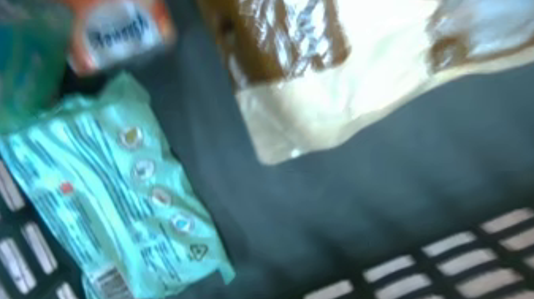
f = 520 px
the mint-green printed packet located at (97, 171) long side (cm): 11.2
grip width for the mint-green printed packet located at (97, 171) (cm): 6.9
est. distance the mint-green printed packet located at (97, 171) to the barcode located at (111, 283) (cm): 5.9
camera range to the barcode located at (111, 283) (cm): 26.6
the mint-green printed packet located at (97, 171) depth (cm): 25.1
